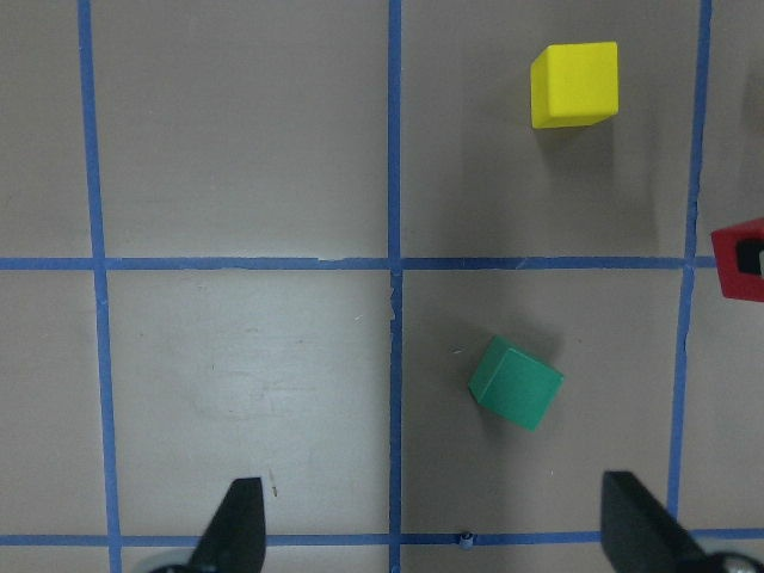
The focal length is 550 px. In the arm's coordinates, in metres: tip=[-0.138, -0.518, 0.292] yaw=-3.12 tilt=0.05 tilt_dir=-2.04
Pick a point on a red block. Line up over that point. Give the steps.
Red block: pixel (738, 245)
Going straight down, the gripper lands at: (394, 334)
Offset right in the picture ≈ 0.220 m
Offset up in the picture ≈ 0.066 m
Picture right, in the arm's axes = (cos(yaw), sin(yaw)) = (cos(-3.12), sin(-3.12)) = (-1.000, -0.022)
Picture up, in the arm's axes = (-sin(yaw), cos(yaw)) = (0.022, -1.000)
Move = offset right × picture right + offset up × picture up = 0.220 × (-1.000, -0.022) + 0.066 × (0.022, -1.000) = (-0.219, -0.071) m
New position = tip + move = (-0.138, -0.518) + (-0.219, -0.071) = (-0.357, -0.589) m
Distance to move = √((-0.219)² + (-0.071)²) = 0.230 m
Lined up already (within 0.02 m)? 0.230 ≥ 0.02, so no
